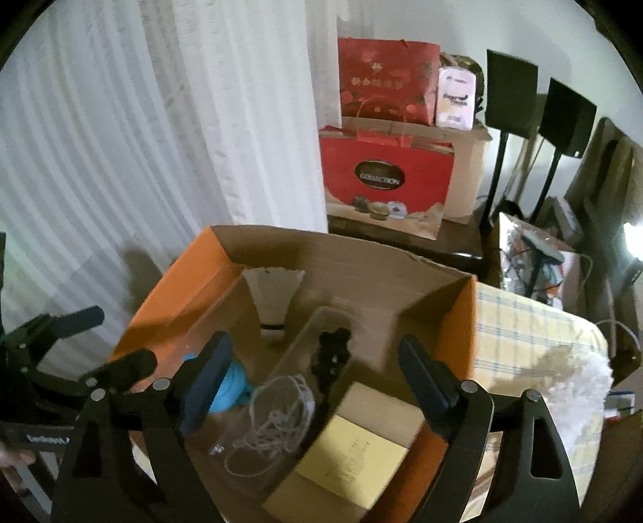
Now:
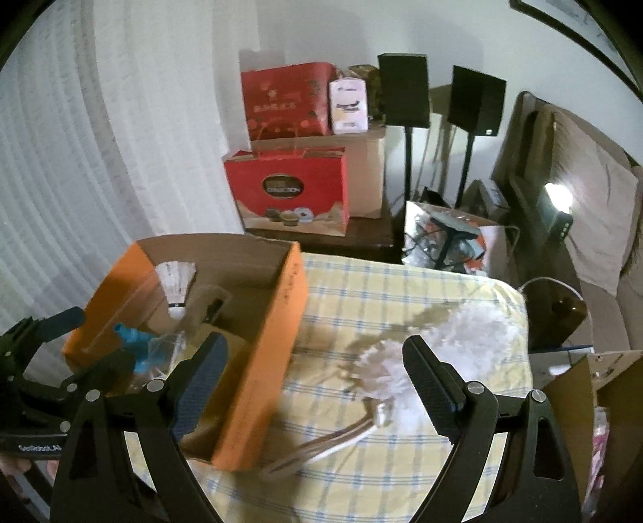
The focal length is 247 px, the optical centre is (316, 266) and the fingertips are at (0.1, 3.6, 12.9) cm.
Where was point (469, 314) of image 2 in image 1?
[576, 360]
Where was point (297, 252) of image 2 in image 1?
[476, 291]
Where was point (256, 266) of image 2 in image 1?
[402, 291]
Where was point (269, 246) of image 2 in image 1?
[429, 270]
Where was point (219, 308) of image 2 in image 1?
[347, 342]
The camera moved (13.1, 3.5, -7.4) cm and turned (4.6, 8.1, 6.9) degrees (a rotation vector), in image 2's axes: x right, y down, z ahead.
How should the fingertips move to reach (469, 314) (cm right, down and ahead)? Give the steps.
Same point in image 1: (576, 360)
Lens distortion: too large to triangulate
Depth by eye ≈ 22.8 cm
Right of the camera ≈ 16.7 cm
Down from the camera ≈ 5.1 cm
From the fingertips = (right, down, depth) - fingertips = (16.7, 5.1, 22.8) - (0.1, 3.6, 12.9) = (16.6, 1.5, 9.9) cm
Would the fingertips close on that exact spot? no
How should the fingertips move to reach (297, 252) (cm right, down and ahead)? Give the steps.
Same point in image 1: (476, 291)
Lens distortion: too large to triangulate
Depth by eye ≈ 27.2 cm
Right of the camera = (x - centre x) * depth / focal length = (297 - 316) * 27.2 / 247 = -2.1 cm
Down from the camera = (y - centre y) * depth / focal length = (252 - 266) * 27.2 / 247 = -1.5 cm
From the fingertips = (right, down, depth) - fingertips = (-2.1, -1.5, 27.2) - (0.1, 3.6, 12.9) = (-2.2, -5.1, 14.3) cm
Would the fingertips close on that exact spot? no
